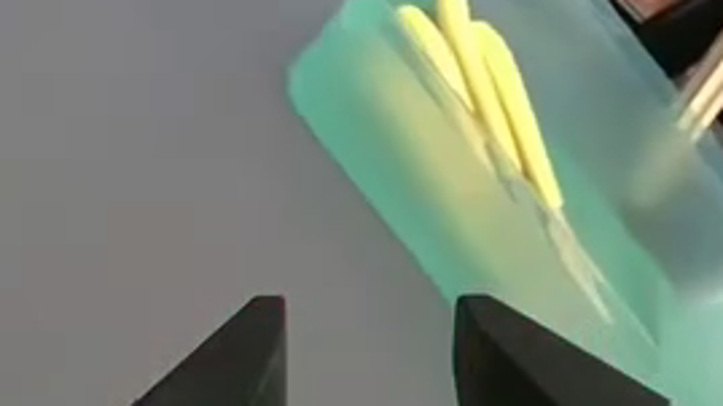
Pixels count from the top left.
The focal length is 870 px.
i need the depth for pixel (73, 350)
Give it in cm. 24.2 cm
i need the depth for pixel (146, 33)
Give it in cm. 31.7 cm
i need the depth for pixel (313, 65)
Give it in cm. 34.2 cm
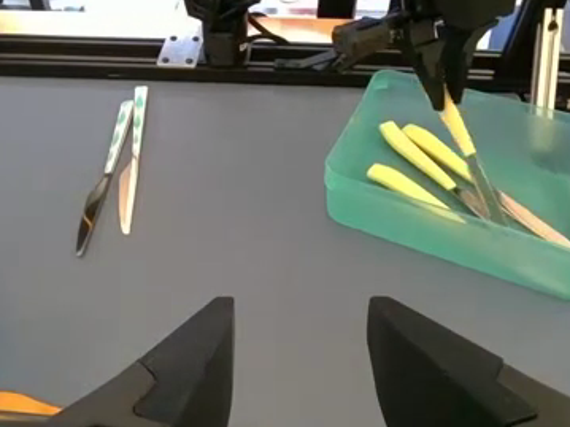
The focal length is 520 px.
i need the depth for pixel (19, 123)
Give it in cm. 58.4 cm
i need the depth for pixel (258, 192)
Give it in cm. 52.8 cm
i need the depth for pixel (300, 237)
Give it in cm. 49.2 cm
